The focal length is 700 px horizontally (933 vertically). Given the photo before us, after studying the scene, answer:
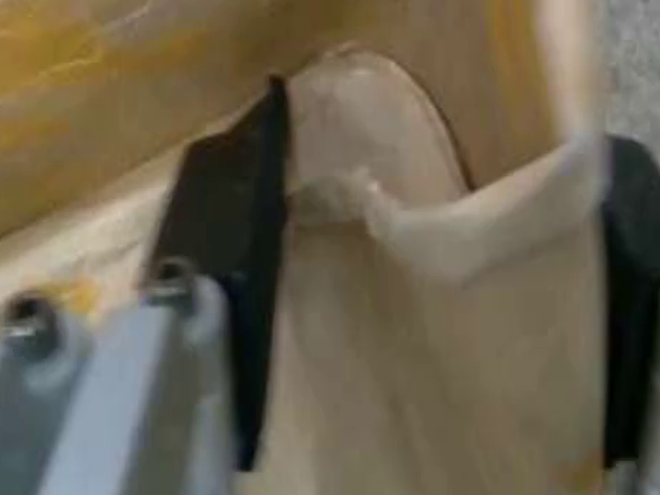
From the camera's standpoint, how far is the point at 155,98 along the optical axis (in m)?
0.122

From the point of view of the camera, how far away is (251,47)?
0.124 metres

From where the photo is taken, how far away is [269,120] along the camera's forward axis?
0.110 meters

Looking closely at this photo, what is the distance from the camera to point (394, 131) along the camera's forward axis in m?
0.128

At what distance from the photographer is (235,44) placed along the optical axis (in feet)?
0.400

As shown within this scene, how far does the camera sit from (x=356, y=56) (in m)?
0.131

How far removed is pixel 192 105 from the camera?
0.126 metres

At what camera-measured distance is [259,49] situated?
0.124m

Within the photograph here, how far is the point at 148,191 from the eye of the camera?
12.9 centimetres
